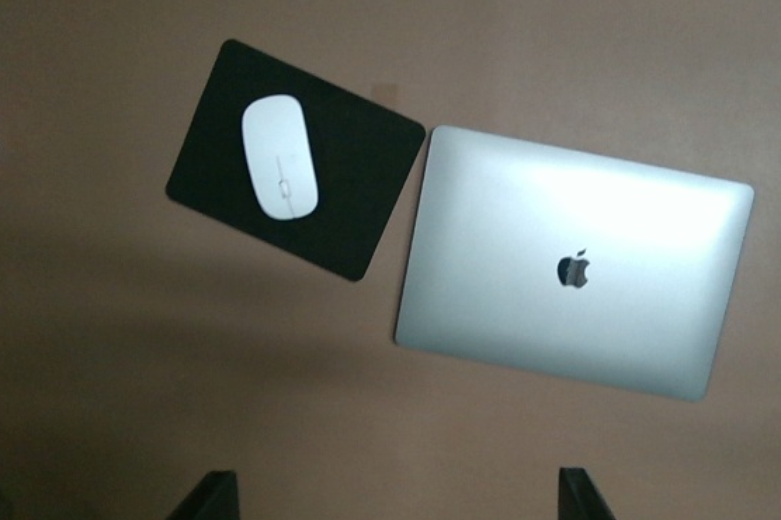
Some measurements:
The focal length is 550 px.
**Question:** Compute the distance along the gripper's forward axis from the finger tips to the silver-grey laptop at pixel (572, 262). Use millimetres. Number only.
**Answer:** 351

**Question:** Please say if the silver-grey laptop at pixel (572, 262) is on the left or right of the tool.
**Answer:** right

**Question:** The silver-grey laptop at pixel (572, 262): how far above or below the gripper axis, as the wrist camera sees it in millimetres? Number only. Count down as positive.
**Answer:** -43

